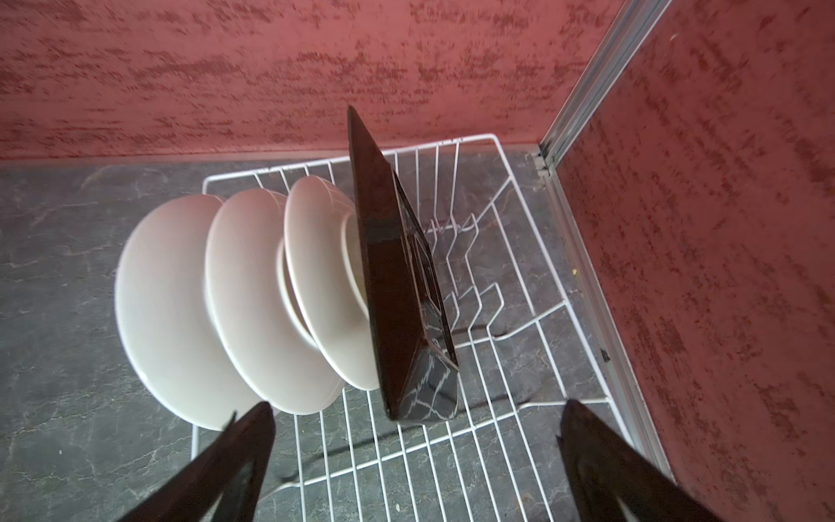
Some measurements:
Moving the plate at pixel (279, 363) horizontally to reach the rack at pixel (424, 448): right or left?
Answer: right
Against the plate at pixel (279, 363), is the rack at pixel (424, 448) nearer to or farther from the camera? Reply closer or farther.
Answer: farther
The plate at pixel (279, 363) remains still. In the picture, must the rack at pixel (424, 448) travel down or up to get to it?
Answer: up
